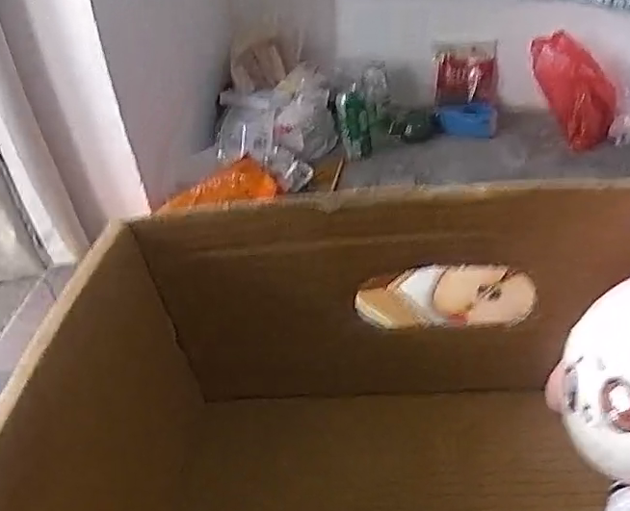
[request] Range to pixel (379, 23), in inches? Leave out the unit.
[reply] 67.0
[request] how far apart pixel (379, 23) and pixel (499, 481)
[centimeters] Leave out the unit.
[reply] 156.5
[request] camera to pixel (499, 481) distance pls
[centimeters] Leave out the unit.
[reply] 28.4
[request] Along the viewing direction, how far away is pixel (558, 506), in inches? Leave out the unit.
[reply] 10.5
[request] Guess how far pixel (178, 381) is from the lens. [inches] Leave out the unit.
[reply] 13.2
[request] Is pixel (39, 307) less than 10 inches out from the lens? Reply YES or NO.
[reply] NO
